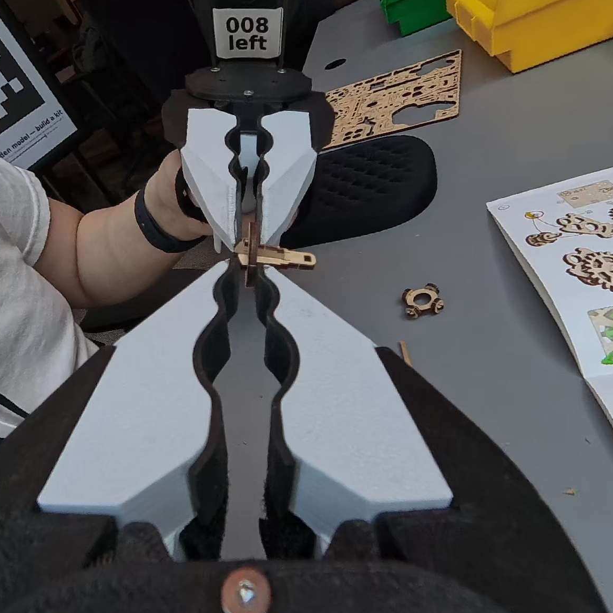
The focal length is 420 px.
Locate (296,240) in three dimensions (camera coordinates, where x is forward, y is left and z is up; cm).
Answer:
(36.1, 1.3, 5.7)

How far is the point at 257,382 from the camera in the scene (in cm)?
27.8

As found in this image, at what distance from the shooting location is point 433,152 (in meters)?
0.40

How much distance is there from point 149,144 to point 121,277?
2.89m

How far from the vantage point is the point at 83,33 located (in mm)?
2096

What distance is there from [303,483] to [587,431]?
7.01 inches

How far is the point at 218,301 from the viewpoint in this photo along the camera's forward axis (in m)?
0.11

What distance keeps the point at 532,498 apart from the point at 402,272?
0.793 feet

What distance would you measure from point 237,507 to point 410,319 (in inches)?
5.87

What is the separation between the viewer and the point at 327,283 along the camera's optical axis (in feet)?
1.06

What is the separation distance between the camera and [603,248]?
24.4 cm

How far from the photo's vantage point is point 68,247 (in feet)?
1.28

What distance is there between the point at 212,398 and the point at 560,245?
24.1 centimetres

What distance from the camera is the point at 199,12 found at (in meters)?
0.96

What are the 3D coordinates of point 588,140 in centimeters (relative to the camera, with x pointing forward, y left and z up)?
(33.5, -19.8, 12.1)

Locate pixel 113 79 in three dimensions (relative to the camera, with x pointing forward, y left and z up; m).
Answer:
(2.223, 1.101, 1.274)

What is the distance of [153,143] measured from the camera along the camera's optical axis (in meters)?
2.89
